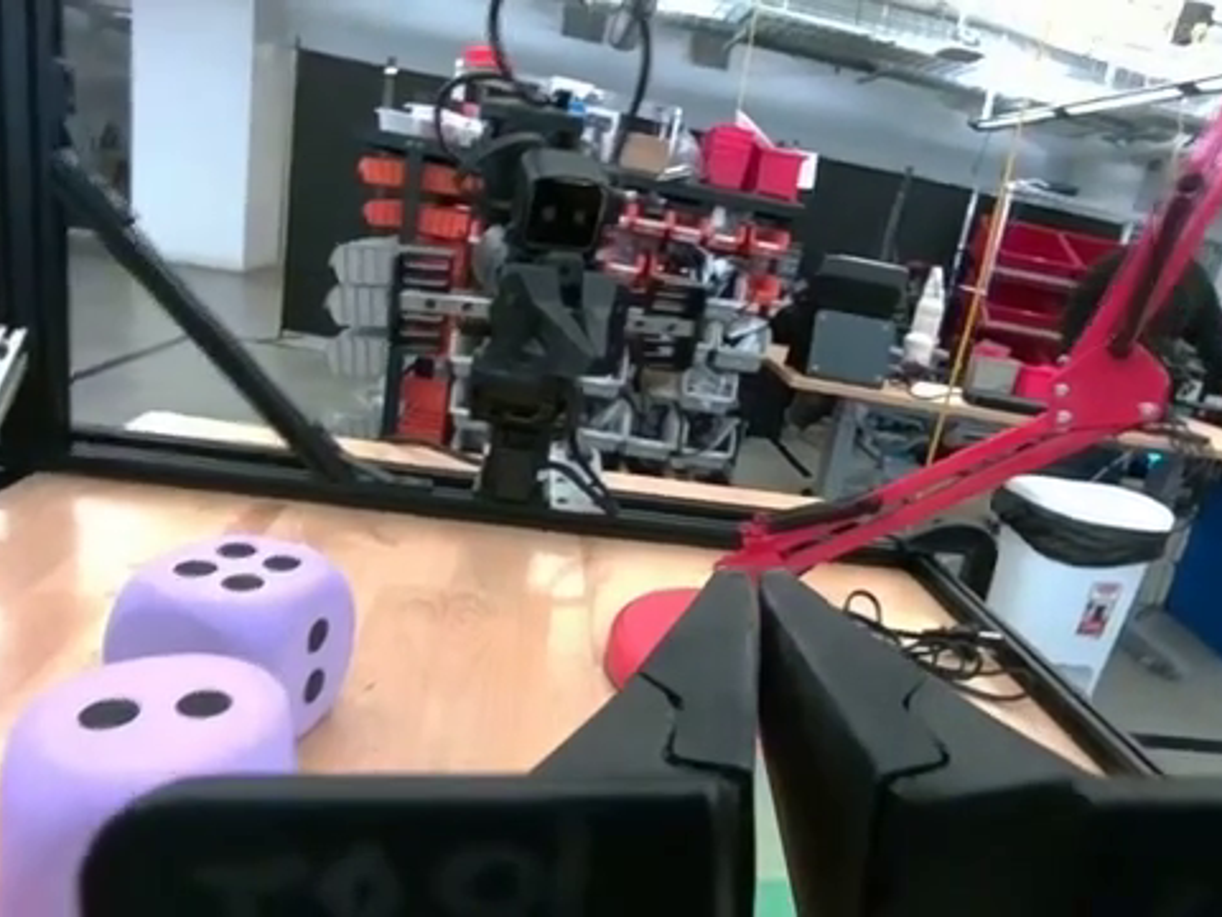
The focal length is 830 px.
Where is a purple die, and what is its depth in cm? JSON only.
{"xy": [243, 597], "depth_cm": 35.5}
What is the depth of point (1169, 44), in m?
4.509
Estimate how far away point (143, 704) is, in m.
0.274
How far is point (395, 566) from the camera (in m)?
0.586
